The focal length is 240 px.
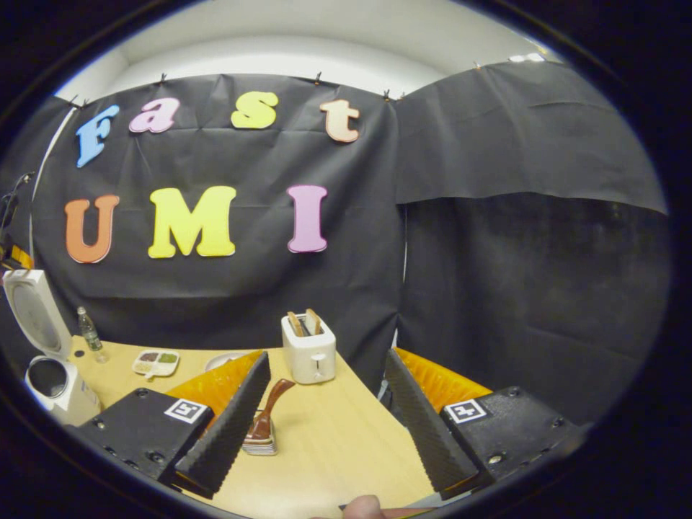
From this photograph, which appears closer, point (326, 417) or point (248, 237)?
point (326, 417)

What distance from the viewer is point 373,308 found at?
105.1cm

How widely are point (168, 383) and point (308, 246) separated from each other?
76.3 centimetres

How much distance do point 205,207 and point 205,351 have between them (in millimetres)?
606

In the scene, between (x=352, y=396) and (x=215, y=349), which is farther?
(x=215, y=349)

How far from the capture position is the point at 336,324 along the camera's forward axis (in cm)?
99.2

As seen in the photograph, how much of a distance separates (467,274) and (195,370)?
992mm

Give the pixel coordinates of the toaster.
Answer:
(308, 347)

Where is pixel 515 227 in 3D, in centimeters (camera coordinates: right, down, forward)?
(56.1, -12.0, 60.4)

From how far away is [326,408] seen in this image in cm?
44.6

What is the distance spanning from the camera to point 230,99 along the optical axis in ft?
2.296

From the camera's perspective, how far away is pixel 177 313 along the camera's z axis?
695 millimetres

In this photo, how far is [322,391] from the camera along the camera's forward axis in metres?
0.514

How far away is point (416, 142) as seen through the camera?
954mm

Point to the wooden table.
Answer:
[337, 447]

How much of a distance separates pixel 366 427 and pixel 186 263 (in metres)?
0.838

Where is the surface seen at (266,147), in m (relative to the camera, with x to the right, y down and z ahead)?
(-0.321, -0.536, 0.823)

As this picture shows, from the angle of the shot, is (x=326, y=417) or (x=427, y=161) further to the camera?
(x=427, y=161)

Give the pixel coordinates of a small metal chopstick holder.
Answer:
[259, 443]

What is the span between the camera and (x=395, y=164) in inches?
42.14

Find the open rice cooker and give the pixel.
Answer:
[53,378]

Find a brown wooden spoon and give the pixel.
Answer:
(274, 403)
